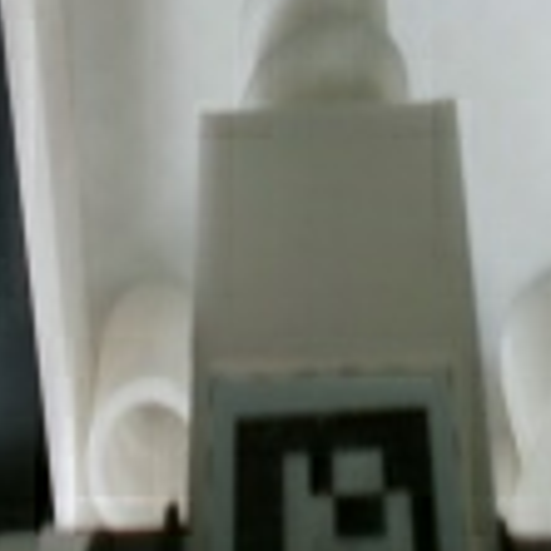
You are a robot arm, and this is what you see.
**Question:** Need to know the nearer one: the spot at <508, 2> or the spot at <498, 364>.
**Answer:** the spot at <508, 2>

**Question:** From where this photo was taken, how far away is the spot at <503, 488>? (Unit: inches) Round it. Write numbers in words.
**Answer:** nine inches

**Question:** Tell me how far it is between the spot at <91, 444> and the spot at <498, 364>. (Unit: inches) Round it. Write numbers in words.
**Answer:** five inches

**Question:** Straight-line distance, the spot at <181, 111> to the spot at <508, 2>? (Unit: inches) Round it. Write numbers in words.
**Answer:** three inches

**Question:** Depth estimate for the spot at <181, 111>, please. (Unit: inches) Round it. Write numbers in words.
**Answer:** eight inches

**Question:** Depth reading at the spot at <91, 444>? (Unit: inches) Round it. Write numbers in words.
**Answer:** eight inches

**Question:** Find the depth of the spot at <96, 379>. (Unit: inches) Round it. Write numbers in words.
**Answer:** eight inches

